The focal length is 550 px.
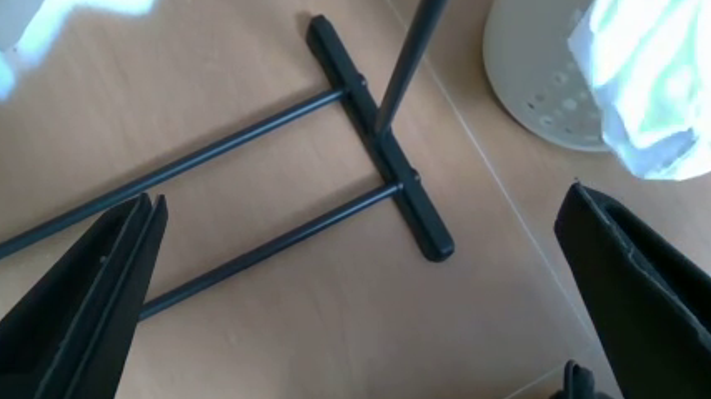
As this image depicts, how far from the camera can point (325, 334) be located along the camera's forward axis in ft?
2.463

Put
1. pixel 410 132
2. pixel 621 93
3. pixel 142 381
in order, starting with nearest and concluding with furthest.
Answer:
1. pixel 621 93
2. pixel 142 381
3. pixel 410 132

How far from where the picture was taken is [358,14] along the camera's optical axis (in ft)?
2.892

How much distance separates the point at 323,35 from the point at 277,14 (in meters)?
0.097

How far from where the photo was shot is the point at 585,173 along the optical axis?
2.781 ft

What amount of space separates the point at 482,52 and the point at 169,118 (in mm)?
495

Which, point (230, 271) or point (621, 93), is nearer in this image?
point (621, 93)

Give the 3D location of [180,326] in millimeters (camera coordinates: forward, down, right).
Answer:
(733, 176, -241)

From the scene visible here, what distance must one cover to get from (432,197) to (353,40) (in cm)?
27.5

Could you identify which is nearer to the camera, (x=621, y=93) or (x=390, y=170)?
(x=621, y=93)

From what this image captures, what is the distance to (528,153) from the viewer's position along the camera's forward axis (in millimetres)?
850

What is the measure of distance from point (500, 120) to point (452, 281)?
263 mm

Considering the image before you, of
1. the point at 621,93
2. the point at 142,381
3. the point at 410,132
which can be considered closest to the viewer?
the point at 621,93

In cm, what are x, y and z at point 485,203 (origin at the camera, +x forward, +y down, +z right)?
(82.2, 0.7, 19.1)

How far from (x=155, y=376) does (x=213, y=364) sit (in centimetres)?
8.0

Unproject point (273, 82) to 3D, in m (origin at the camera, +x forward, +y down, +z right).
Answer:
(0.836, -0.178, -0.124)

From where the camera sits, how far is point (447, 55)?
88.0 centimetres

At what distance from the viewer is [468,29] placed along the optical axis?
897 mm

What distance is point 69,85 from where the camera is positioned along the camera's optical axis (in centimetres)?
80.1

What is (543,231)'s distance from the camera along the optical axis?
0.819 meters

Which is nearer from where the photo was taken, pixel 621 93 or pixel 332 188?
pixel 621 93

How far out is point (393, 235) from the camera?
79.6cm

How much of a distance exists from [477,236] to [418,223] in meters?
0.094
